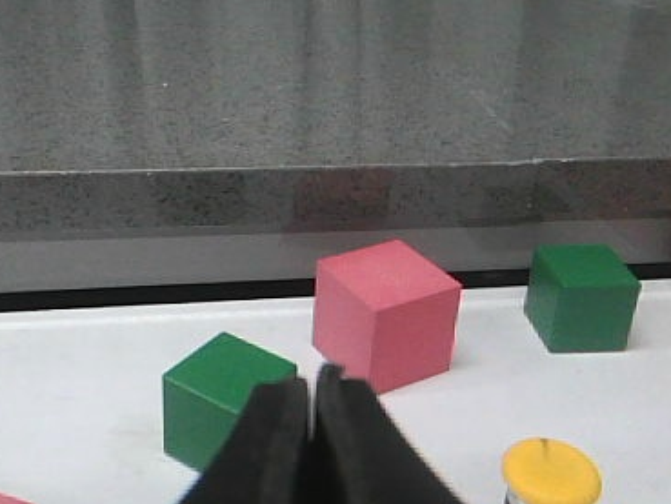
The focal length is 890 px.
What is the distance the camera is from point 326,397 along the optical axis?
0.114 metres

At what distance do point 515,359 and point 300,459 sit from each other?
46.4 centimetres

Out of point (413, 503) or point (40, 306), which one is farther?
point (40, 306)

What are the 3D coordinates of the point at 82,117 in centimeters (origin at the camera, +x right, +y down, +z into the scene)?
(-17.1, -9.1, 59.8)

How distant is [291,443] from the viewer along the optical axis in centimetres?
10.3

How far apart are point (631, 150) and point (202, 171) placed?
0.286m

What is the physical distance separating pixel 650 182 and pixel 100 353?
370 mm

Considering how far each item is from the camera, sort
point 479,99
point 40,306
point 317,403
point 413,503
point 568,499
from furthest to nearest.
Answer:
1. point 479,99
2. point 40,306
3. point 568,499
4. point 317,403
5. point 413,503

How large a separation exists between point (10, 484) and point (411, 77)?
17.84 inches

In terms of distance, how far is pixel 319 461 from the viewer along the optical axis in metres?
0.110

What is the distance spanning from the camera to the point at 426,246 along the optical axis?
59.7 cm

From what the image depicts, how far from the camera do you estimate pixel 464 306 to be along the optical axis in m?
0.603

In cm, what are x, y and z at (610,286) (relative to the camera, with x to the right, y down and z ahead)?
(16.3, 2.0, 53.8)

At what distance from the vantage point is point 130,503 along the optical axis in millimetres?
429

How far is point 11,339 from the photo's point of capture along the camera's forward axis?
53.4 cm

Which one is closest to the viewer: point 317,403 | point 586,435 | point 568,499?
point 317,403

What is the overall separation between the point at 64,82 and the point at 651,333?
0.450 m

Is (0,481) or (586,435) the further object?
(586,435)

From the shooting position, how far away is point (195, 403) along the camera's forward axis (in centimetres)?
42.9

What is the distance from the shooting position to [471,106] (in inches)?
26.55

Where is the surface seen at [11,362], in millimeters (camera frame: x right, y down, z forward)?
(-188, 64, 515)

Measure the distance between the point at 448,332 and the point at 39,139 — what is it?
0.926 ft

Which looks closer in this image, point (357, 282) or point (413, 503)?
point (413, 503)
